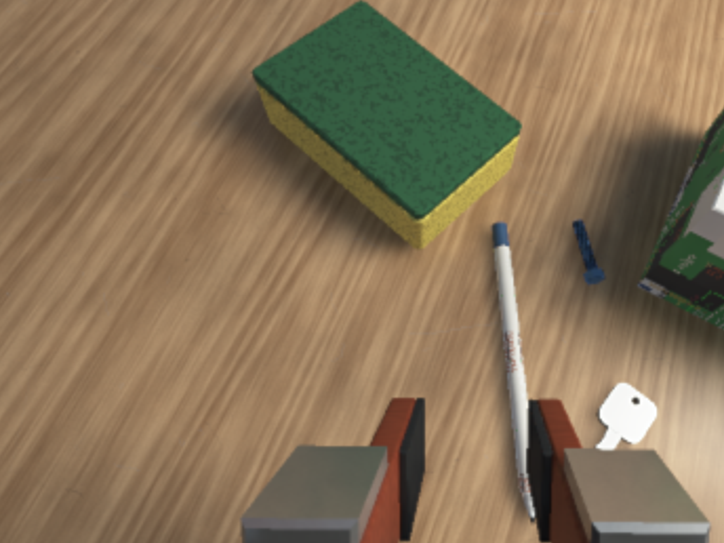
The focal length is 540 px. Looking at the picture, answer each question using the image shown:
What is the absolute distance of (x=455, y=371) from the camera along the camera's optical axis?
0.239m

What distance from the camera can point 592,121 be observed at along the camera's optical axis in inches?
11.46

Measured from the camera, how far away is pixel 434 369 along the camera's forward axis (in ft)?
0.790

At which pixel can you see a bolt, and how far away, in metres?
(588, 255), 0.249 metres

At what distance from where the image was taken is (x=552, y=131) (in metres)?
0.290

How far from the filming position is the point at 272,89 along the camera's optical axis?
271 millimetres

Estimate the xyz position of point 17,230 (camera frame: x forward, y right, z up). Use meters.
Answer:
(0.293, -0.152, 0.017)

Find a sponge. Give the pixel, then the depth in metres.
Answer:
(388, 121), 0.258 metres

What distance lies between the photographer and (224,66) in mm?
328

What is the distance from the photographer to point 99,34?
1.128ft

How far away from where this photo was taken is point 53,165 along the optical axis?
308 mm

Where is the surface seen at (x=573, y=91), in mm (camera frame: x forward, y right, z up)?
(301, 128, 105)

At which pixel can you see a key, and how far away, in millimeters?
[624,415], 217 millimeters

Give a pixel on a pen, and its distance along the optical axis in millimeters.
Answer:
(512,356), 231 millimeters
